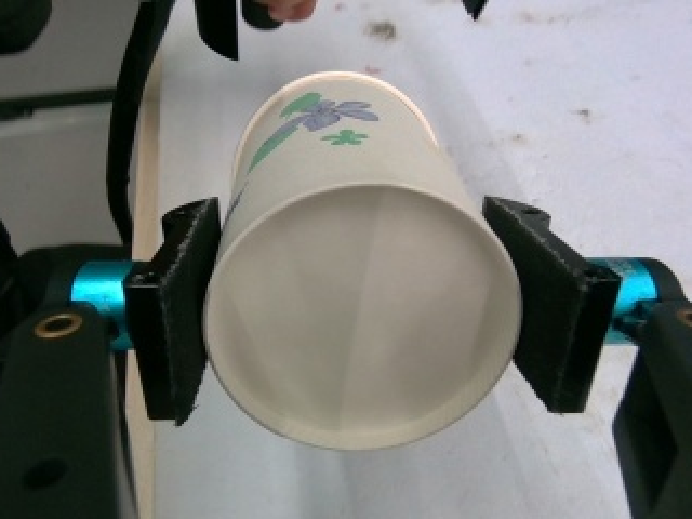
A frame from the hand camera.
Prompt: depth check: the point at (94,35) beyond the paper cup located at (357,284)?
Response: Yes.

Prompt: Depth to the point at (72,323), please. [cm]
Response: 6.7

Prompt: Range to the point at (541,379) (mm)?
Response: 87

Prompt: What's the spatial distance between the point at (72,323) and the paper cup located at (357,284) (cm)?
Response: 4.5

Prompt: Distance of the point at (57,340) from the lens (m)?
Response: 0.063

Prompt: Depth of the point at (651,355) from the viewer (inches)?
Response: 2.8

